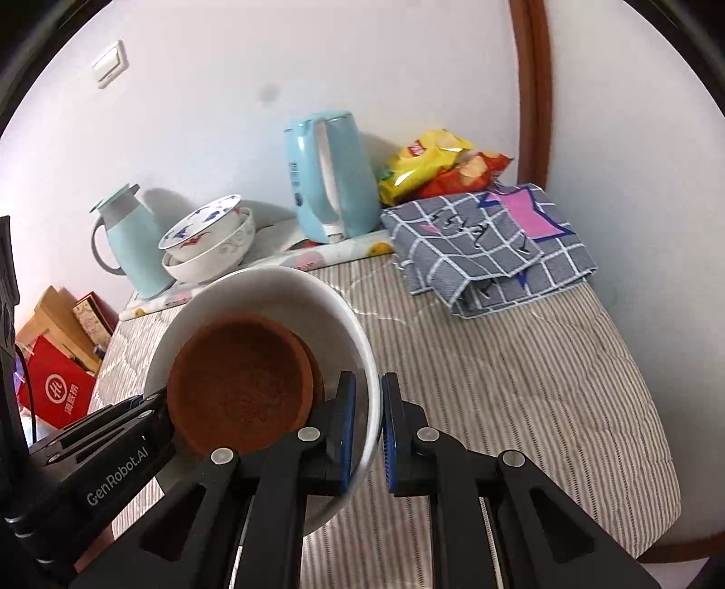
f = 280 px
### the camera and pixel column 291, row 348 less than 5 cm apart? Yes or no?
no

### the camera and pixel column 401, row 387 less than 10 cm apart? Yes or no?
no

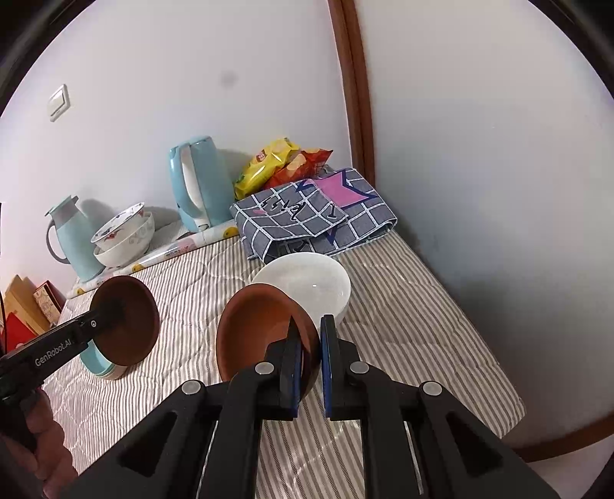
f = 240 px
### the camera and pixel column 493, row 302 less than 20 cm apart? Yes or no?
no

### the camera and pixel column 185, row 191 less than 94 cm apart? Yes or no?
yes

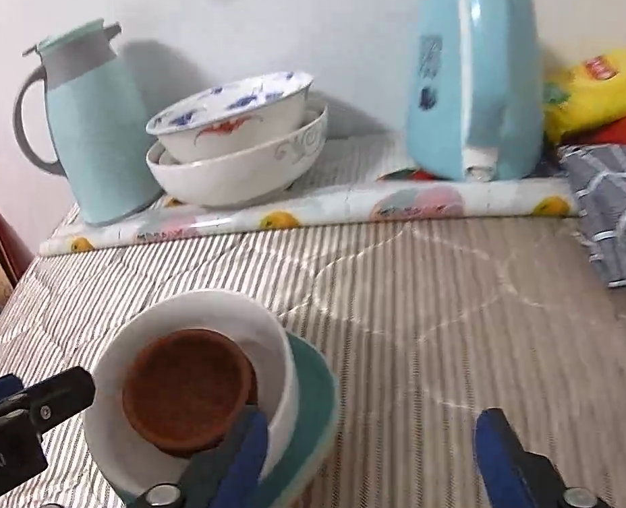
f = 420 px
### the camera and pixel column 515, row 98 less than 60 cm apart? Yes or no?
yes

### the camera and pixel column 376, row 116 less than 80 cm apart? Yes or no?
yes

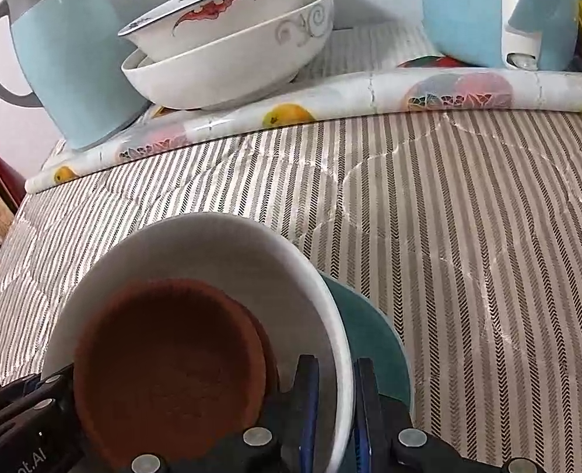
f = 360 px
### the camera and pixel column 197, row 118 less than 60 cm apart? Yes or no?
yes

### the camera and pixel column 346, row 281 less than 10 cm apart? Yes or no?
no

